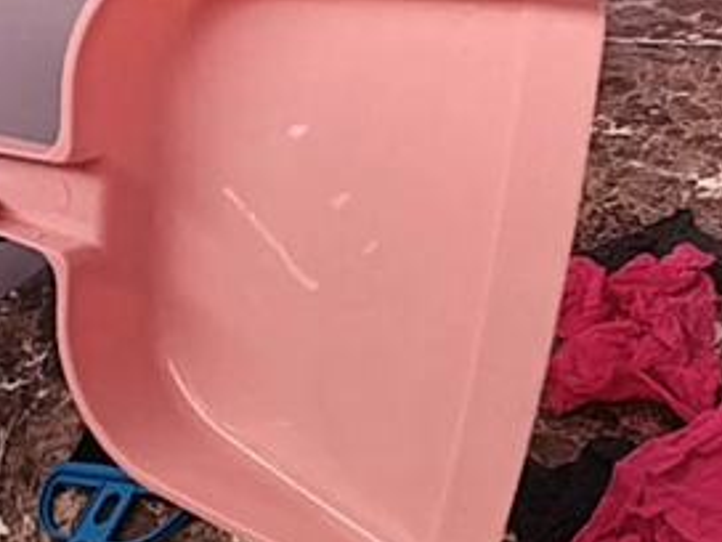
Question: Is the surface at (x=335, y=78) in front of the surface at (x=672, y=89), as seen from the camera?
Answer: Yep.

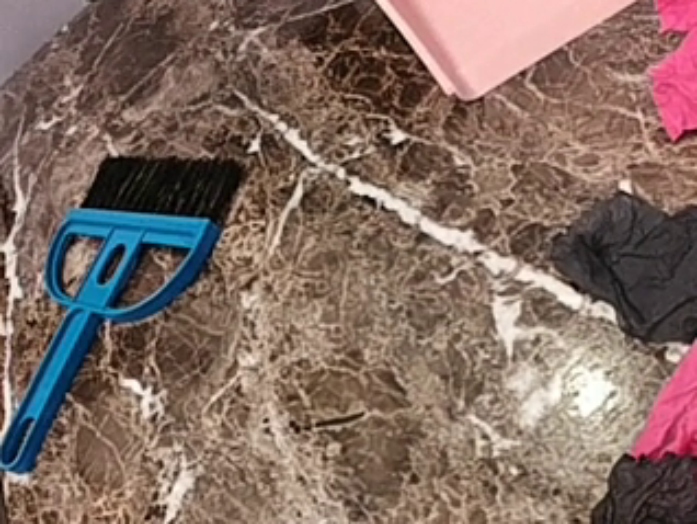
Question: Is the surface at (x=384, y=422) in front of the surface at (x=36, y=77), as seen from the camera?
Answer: Yep.

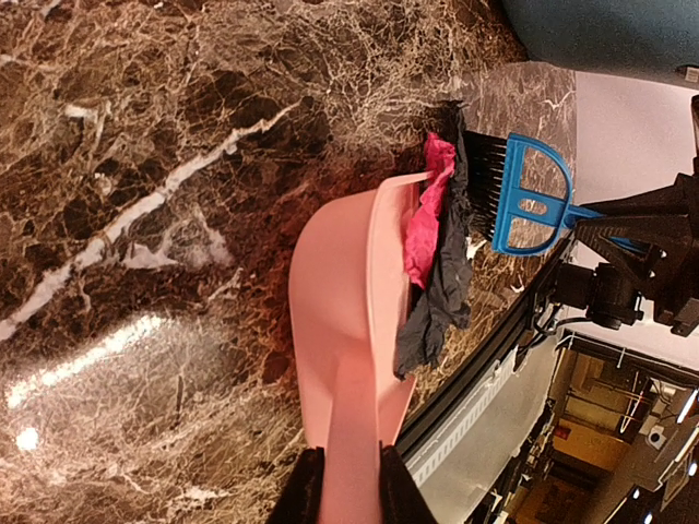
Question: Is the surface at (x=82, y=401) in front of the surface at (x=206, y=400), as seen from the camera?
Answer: Yep.

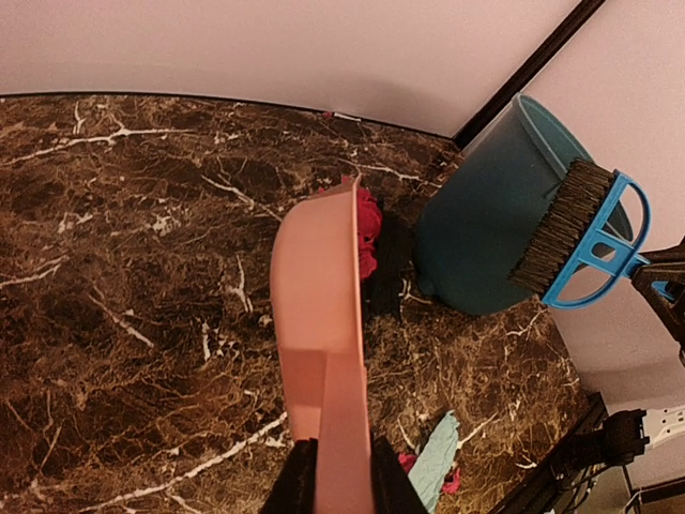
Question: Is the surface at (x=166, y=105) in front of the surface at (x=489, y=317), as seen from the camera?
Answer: Yep.

